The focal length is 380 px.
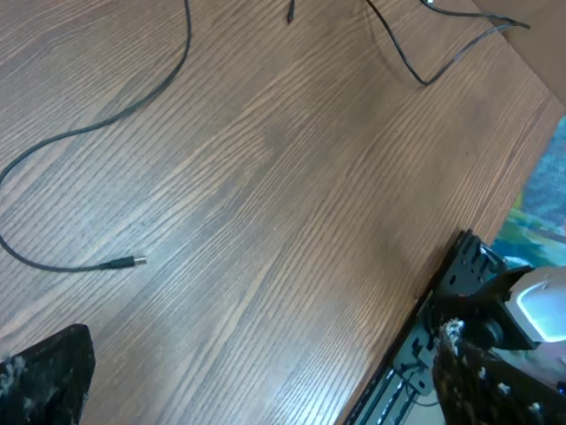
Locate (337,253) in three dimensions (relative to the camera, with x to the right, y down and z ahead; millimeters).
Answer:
(74, 55, 525)

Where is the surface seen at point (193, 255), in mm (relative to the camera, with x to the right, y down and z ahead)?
(-107, 51, 454)

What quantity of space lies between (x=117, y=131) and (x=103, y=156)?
3.5cm

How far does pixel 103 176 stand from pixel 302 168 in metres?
0.25

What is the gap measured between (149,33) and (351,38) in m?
0.31

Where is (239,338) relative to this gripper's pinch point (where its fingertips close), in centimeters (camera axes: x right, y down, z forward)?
(-4.7, 11.6, 35.9)

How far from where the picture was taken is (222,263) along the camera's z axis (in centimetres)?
46.4

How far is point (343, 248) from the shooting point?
530 mm

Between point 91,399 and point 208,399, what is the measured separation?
0.12 m

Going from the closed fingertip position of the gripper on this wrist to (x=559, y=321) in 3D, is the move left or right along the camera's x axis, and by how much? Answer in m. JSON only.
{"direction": "right", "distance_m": 0.257}

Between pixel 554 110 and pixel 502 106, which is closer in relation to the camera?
pixel 502 106

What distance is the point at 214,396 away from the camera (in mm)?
430

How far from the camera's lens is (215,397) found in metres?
0.43

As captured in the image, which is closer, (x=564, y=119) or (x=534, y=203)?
(x=564, y=119)

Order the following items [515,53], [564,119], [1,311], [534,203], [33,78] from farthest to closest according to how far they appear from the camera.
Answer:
[534,203] → [564,119] → [515,53] → [33,78] → [1,311]

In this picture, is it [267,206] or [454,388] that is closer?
[454,388]

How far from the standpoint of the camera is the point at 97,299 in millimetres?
405

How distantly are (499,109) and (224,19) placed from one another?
513 mm

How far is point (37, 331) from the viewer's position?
1.243 ft

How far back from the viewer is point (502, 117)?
0.71m

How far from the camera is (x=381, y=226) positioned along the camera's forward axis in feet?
1.84

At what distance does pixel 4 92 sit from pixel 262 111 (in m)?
0.30

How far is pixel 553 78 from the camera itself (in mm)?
757

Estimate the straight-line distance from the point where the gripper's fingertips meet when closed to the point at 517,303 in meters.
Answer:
0.37

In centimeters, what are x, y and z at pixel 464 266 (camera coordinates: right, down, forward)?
(26.6, 7.9, 57.2)

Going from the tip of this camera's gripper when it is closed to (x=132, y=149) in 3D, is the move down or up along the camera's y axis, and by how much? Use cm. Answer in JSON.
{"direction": "up", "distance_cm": 10.9}

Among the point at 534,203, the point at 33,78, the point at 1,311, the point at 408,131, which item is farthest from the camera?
the point at 534,203
